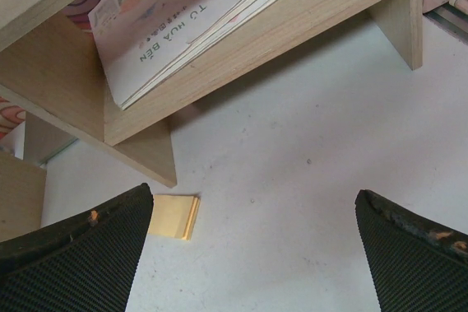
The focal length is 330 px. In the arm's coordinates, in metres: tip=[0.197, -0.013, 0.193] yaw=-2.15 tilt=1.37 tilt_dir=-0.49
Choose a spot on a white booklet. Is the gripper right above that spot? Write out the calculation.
White booklet: pixel (173, 6)
Spot straight below the gripper: (337, 262)
Error right in the picture ~ -0.114 m
Error up in the picture ~ 0.237 m
Picture right, in the arm's axes = (cos(yaw), sin(yaw)) = (cos(-2.15), sin(-2.15)) = (-0.547, -0.837)
Picture up, in the arm's axes = (-sin(yaw), cos(yaw)) = (0.837, -0.547)
Move = error right * picture right + error up * picture up = -0.114 * (-0.547, -0.837) + 0.237 * (0.837, -0.547) = (0.261, -0.034) m
Target = tip + move = (0.197, -0.013) + (0.261, -0.034) = (0.458, -0.047) m
Length of the move = sqrt(0.261**2 + (-0.034)**2) = 0.263 m
Lined up (within 0.02 m)? 0.263 >= 0.02, so no
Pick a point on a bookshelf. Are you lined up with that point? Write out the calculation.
Bookshelf: pixel (48, 72)
Spot straight below the gripper: (337, 262)
Error right in the picture ~ -0.207 m
Error up in the picture ~ 0.149 m
Picture right, in the arm's axes = (cos(yaw), sin(yaw)) = (cos(-2.15), sin(-2.15)) = (-0.547, -0.837)
Picture up, in the arm's axes = (-sin(yaw), cos(yaw)) = (0.837, -0.547)
Move = error right * picture right + error up * picture up = -0.207 * (-0.547, -0.837) + 0.149 * (0.837, -0.547) = (0.238, 0.092) m
Target = tip + move = (0.197, -0.013) + (0.238, 0.092) = (0.435, 0.079) m
Length of the move = sqrt(0.238**2 + 0.092**2) = 0.255 m
Lined up (within 0.02 m)? 0.255 >= 0.02, so no
